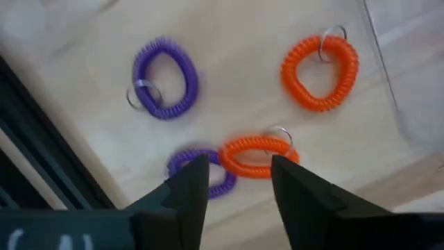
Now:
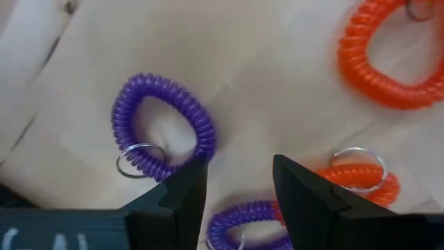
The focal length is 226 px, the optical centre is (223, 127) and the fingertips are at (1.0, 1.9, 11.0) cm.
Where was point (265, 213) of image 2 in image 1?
[214, 157]
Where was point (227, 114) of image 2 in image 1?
[208, 83]
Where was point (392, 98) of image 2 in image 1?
[307, 102]
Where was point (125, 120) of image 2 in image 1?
[144, 63]
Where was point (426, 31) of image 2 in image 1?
[330, 69]
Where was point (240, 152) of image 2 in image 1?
[208, 112]
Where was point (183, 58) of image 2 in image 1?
[194, 37]
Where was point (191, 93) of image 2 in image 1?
[192, 60]
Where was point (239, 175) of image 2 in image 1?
[203, 128]
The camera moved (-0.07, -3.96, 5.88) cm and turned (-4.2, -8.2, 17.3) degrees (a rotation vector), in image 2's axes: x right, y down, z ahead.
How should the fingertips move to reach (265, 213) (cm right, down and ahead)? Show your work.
Same point in image 1: (214, 157)
Lens distortion: small
With the camera's turn undone = (214, 157) rotated by (4.2, 8.2, -17.3) degrees = (253, 137)
Shift in y = 137 - 213 = -76 px
Pixels from centre = 137 - 127 = 10 px
Depth = (focal length * move down - pixels from centre * move ahead) / shift = (226 * (-3.96) - 10 * 5.88) / (-76) = (-894.96 - 58.8) / (-76) = -953.76 / (-76) = 12.5 cm
Right of the camera = (x - centre x) * depth / focal length = (265 - 223) * 12.5 / 226 = 2.3 cm
Down from the camera = (y - centre y) * depth / focal length = (213 - 127) * 12.5 / 226 = 4.8 cm
From the fingertips = (right, down, depth) - fingertips = (2.3, 4.8, 12.5) - (1.0, 1.9, 11.0) = (1.3, 2.9, 1.5) cm
Is that point where the fingertips would close? no
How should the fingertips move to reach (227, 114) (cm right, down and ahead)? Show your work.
Same point in image 1: (208, 83)
Lens distortion: small
With the camera's turn undone = (208, 83) rotated by (4.2, 8.2, -17.3) degrees = (225, 68)
Shift in y = 68 - 114 = -46 px
Pixels from centre = 68 - 127 = -59 px
Depth = (focal length * move down - pixels from centre * move ahead) / shift = (226 * (-3.96) - (-59) * 5.88) / (-46) = (-894.96 - (-346.92)) / (-46) = -548.04 / (-46) = 11.9 cm
Right of the camera = (x - centre x) * depth / focal length = (227 - 223) * 11.9 / 226 = 0.2 cm
Down from the camera = (y - centre y) * depth / focal length = (114 - 127) * 11.9 / 226 = -0.7 cm
From the fingertips = (right, down, depth) - fingertips = (0.2, -0.7, 11.9) - (1.0, 1.9, 11.0) = (-0.8, -2.6, 0.9) cm
Is that point where the fingertips would close? no
